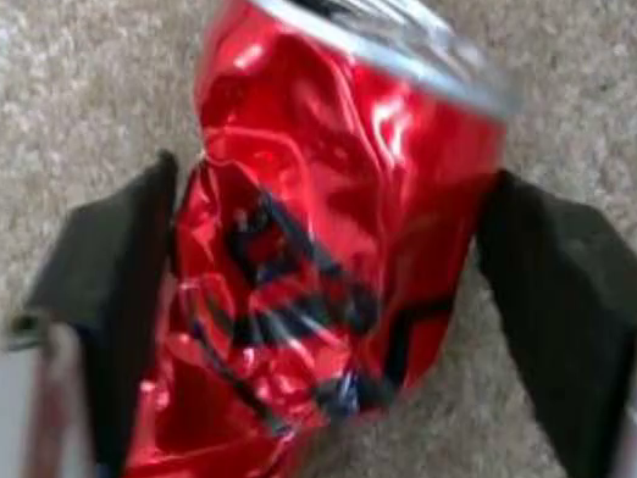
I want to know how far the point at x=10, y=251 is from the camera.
about 15.1 centimeters
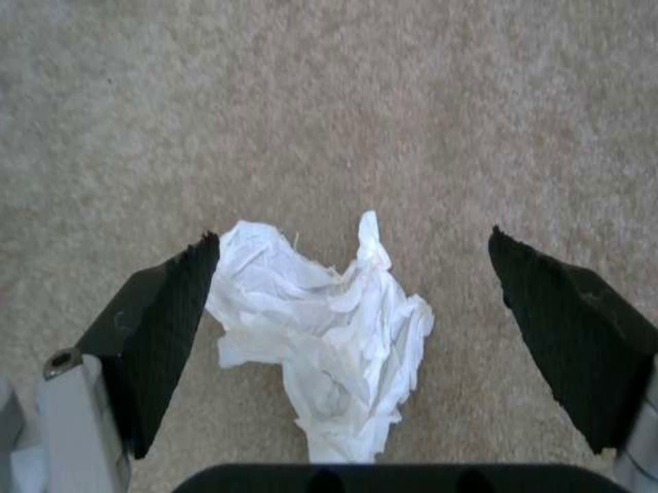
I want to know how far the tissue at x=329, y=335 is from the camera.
about 15.6 centimeters
